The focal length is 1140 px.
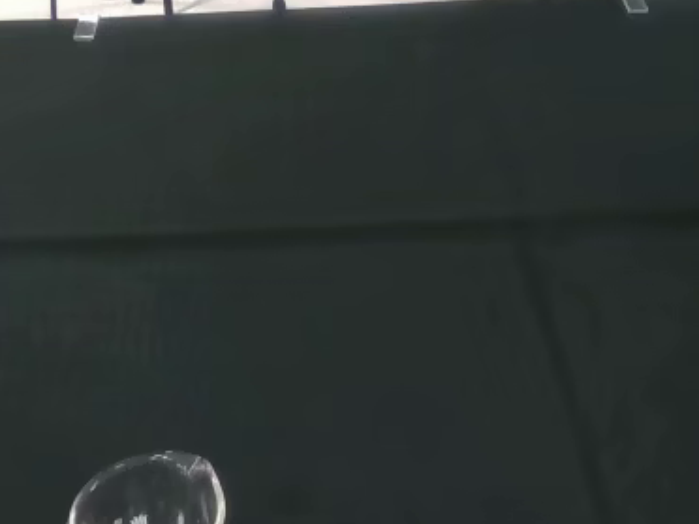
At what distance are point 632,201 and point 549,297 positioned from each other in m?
0.13

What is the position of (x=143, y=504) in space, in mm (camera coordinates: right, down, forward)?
(-93, 110, 520)

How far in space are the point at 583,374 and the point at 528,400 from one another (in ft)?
0.14

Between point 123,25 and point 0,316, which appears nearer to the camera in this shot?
point 0,316

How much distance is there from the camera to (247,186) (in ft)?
2.73

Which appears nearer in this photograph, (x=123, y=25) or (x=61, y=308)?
(x=61, y=308)

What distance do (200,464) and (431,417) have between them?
0.19m

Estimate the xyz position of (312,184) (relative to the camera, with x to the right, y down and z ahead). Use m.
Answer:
(-0.027, -0.056, 0.835)

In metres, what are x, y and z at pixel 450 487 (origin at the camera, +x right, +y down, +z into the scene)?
(0.055, 0.123, 0.625)

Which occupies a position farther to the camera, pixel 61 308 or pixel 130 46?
pixel 130 46

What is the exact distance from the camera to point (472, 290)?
75.0 centimetres

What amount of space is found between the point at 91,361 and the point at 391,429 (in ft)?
0.62

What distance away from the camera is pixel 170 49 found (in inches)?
38.51

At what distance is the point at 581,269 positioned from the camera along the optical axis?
766 millimetres

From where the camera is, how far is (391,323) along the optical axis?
724mm

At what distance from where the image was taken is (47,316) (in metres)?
0.72

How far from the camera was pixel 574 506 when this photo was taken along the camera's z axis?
61.8 centimetres

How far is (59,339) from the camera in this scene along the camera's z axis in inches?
27.93

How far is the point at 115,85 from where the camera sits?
93.3 cm

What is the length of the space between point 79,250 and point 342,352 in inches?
7.93

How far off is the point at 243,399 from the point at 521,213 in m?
0.26
